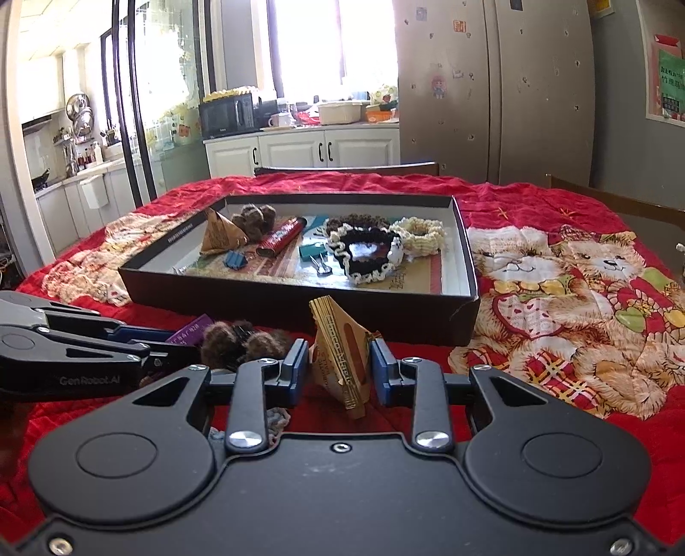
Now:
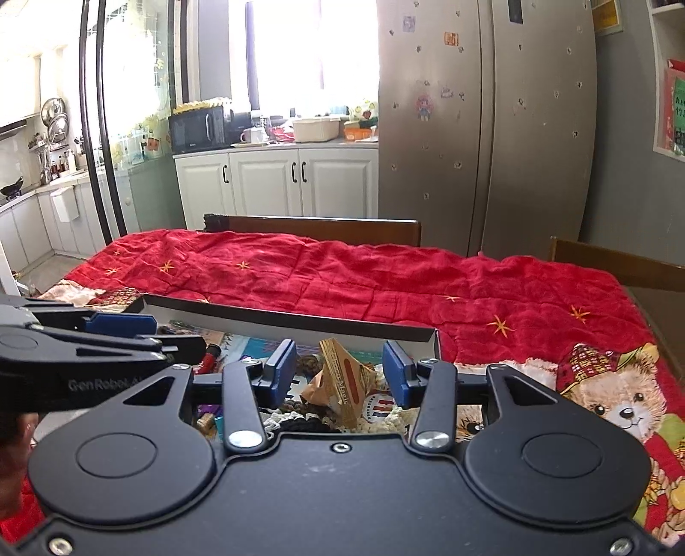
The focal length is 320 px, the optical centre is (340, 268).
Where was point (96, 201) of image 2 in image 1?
[132, 183]
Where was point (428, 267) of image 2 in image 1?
[446, 185]
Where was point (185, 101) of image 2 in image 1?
[213, 90]
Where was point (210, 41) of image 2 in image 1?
[234, 35]
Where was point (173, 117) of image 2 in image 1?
[203, 105]
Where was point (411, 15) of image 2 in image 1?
[423, 6]
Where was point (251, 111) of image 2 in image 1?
[277, 99]
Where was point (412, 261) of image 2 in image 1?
[432, 183]
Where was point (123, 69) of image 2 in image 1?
[153, 61]
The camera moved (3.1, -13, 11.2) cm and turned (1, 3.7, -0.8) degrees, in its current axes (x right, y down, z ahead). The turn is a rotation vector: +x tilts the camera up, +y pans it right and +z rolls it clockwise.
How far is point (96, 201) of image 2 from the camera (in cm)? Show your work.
Match in image 1: (132, 183)
Lens distortion: too large to triangulate
Depth by eye: about 139.5 cm
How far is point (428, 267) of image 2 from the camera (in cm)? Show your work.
Match in image 1: (446, 185)
Lens distortion: too large to triangulate
Depth by eye: about 41.5 cm
